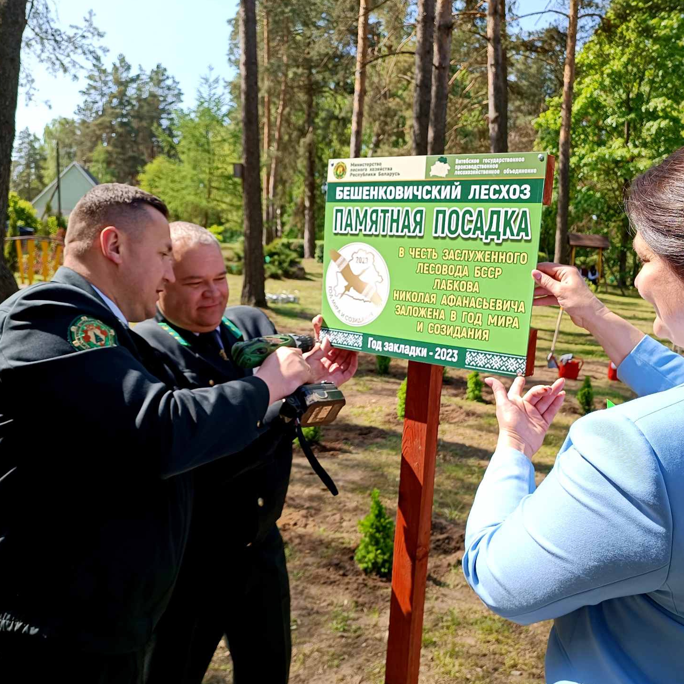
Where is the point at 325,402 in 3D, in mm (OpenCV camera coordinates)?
(-55, 209, 2222)

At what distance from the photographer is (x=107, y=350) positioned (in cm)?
164

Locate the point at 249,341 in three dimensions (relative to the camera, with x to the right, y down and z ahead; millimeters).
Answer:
(-341, -2, 2378)

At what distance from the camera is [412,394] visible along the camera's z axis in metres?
2.40

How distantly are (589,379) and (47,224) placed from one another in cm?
2879

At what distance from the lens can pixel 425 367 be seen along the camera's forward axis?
7.75 feet

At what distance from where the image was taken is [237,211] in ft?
120

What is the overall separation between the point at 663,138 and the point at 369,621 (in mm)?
26671

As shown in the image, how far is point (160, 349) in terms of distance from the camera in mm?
2325

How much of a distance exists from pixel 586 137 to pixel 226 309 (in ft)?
93.0

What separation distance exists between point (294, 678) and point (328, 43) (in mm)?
21090

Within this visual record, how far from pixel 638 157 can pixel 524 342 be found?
90.5 feet

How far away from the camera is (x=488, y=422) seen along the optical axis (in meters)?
7.87

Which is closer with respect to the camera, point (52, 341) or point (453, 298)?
point (52, 341)

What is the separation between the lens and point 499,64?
12679mm

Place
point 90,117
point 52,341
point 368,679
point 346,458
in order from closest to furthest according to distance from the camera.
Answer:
point 52,341
point 368,679
point 346,458
point 90,117

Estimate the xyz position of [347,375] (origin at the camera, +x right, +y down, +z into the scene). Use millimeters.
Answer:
(23, 135, 2597)

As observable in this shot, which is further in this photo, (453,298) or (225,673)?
(225,673)

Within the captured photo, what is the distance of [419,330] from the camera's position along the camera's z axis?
7.19 feet

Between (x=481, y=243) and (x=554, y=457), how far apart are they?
564 centimetres

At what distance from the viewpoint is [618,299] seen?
24888 millimetres

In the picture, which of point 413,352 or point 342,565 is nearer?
point 413,352

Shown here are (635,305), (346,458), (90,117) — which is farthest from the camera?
(90,117)
